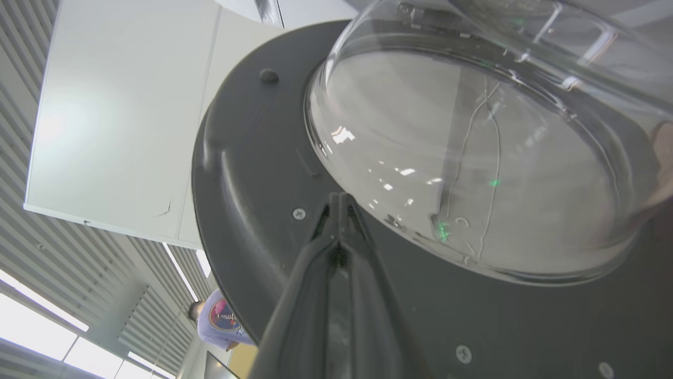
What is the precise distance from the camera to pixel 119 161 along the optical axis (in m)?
0.92

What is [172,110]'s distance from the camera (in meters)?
0.92

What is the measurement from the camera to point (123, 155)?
0.92 metres
